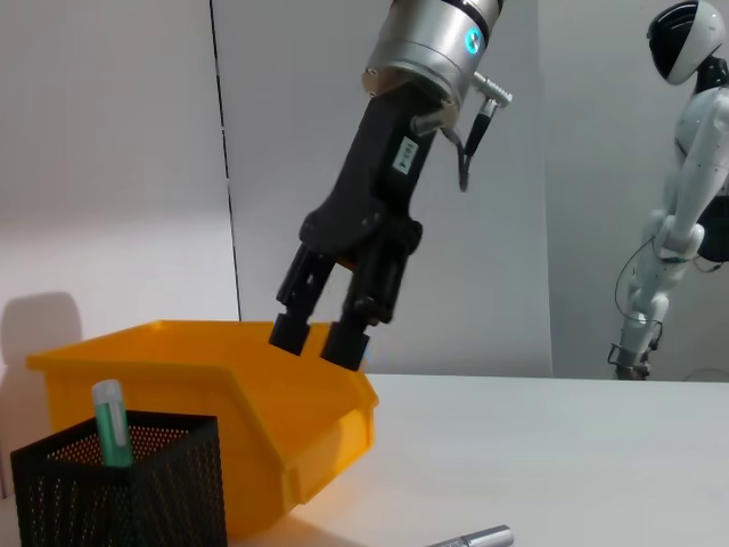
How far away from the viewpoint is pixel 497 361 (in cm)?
84.0

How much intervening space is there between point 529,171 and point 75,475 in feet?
2.06

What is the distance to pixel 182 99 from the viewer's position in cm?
81.8

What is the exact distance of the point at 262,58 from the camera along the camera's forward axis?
2.876ft

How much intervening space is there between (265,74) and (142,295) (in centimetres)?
33.0

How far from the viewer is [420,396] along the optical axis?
74.2 cm

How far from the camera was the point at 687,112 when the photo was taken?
1.83m

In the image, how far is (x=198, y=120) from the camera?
84.9 centimetres

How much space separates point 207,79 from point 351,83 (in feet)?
0.59

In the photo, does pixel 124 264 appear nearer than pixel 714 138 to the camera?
Yes

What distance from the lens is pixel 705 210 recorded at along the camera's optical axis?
6.042ft

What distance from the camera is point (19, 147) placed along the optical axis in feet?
1.92

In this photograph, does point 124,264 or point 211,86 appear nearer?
point 124,264

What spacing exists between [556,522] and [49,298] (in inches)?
17.69

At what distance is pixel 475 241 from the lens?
0.83 m

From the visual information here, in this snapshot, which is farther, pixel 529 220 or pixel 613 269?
pixel 613 269

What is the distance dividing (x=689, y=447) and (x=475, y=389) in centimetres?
23.9

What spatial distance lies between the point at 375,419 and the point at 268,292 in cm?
29.3

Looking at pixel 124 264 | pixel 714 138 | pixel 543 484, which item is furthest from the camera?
pixel 714 138

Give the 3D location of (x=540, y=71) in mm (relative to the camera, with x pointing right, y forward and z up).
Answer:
(208, 794, 233)

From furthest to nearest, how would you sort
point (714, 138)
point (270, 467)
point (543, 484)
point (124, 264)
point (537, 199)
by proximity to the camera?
1. point (714, 138)
2. point (537, 199)
3. point (124, 264)
4. point (543, 484)
5. point (270, 467)

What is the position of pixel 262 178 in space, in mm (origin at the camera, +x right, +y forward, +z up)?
(-122, 896, 127)

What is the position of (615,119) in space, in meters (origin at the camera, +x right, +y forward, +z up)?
(0.854, 2.310, 0.520)
